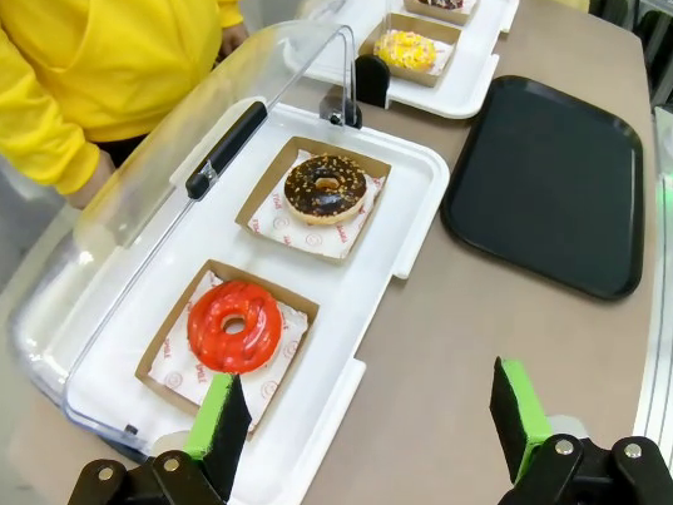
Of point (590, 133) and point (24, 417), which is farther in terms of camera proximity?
point (590, 133)

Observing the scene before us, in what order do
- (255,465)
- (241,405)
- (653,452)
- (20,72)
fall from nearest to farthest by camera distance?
(653,452) < (241,405) < (255,465) < (20,72)

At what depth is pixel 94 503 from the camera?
0.262 feet

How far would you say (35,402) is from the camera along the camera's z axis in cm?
40.5

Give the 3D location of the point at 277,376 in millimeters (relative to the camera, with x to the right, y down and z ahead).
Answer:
(-55, 117, 417)

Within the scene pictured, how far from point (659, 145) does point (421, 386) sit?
0.771 m

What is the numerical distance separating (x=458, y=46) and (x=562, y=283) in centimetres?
44.3

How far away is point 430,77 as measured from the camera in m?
0.617

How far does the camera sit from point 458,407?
0.407 metres

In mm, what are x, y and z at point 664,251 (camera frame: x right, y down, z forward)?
(559, 1, 632)

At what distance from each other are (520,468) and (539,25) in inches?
35.36

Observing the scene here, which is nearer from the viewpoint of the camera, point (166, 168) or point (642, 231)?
point (166, 168)

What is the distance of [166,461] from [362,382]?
0.341 m

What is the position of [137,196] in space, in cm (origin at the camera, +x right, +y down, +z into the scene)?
(-14.2, -4.0, 30.1)

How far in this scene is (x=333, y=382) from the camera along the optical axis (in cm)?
41.3

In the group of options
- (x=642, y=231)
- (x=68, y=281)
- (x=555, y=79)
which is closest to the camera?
(x=68, y=281)

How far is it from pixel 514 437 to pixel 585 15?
1022 millimetres

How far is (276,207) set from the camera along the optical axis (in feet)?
1.698

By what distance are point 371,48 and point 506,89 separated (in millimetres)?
222

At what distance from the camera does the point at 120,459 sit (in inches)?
14.98

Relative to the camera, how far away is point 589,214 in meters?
0.522

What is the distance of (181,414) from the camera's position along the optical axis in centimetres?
40.2

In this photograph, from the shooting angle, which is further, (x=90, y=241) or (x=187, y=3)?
(x=187, y=3)
